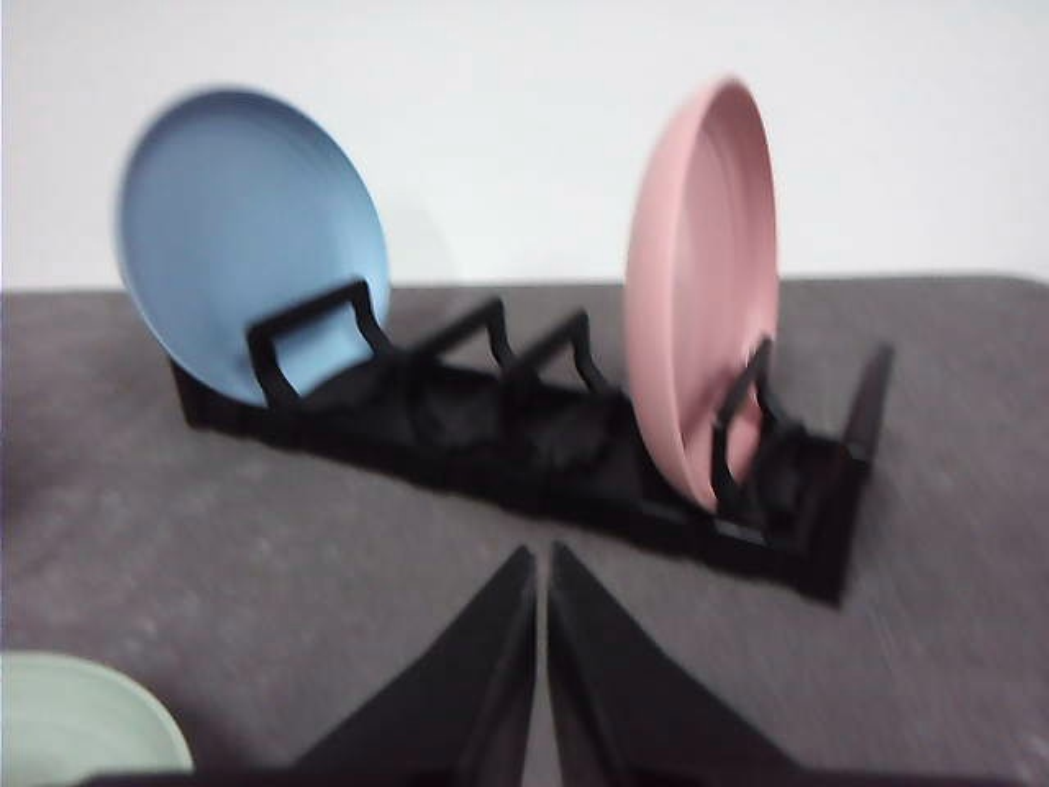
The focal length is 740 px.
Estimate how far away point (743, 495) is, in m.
0.34
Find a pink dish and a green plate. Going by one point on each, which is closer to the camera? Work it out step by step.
Pink dish: at (707, 279), depth ≈ 39.0 cm
Green plate: at (72, 722), depth ≈ 26.2 cm
Comparison: 26.2 < 39.0
Closer: green plate
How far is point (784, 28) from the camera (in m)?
0.64
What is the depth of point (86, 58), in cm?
67.6
